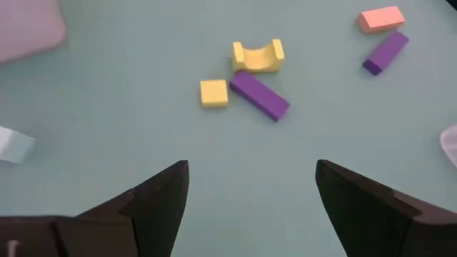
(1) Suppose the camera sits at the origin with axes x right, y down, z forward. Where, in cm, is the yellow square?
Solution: [-1.8, -4.3, 27.3]
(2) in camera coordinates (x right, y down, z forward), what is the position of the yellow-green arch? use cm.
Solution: [3.7, -9.1, 29.3]
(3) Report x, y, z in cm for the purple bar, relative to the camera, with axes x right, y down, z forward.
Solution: [3.7, -4.2, 27.6]
